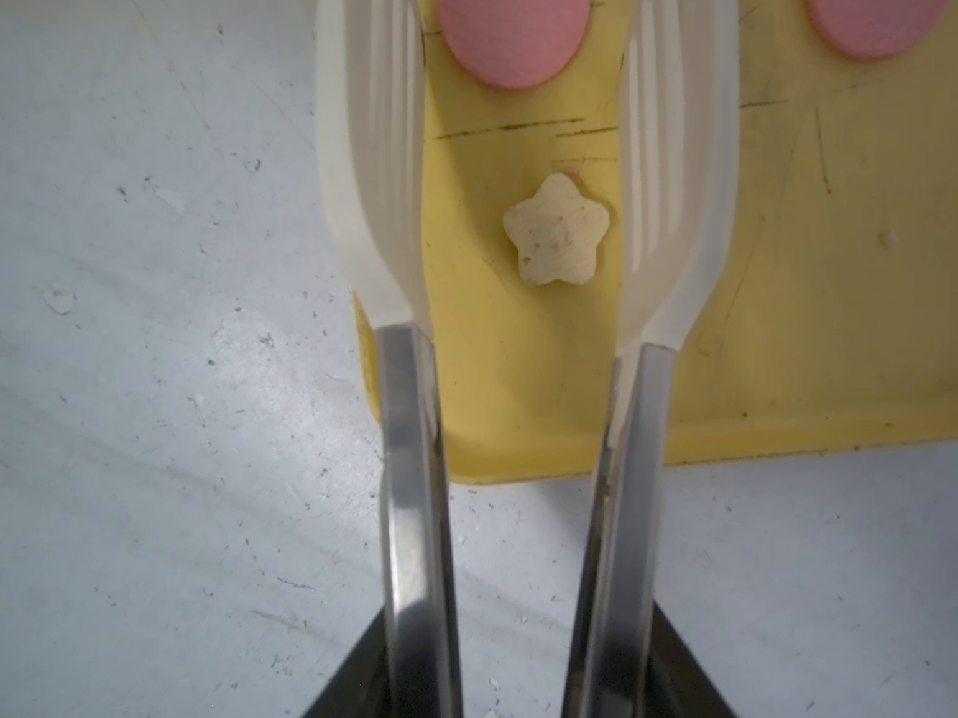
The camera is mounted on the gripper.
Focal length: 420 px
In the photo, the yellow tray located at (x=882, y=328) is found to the right of the gripper.
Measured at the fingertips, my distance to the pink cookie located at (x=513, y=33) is 14 cm.
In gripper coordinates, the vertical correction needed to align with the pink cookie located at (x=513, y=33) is 11 cm up.
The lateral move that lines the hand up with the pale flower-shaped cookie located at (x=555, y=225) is 1 cm to the right.
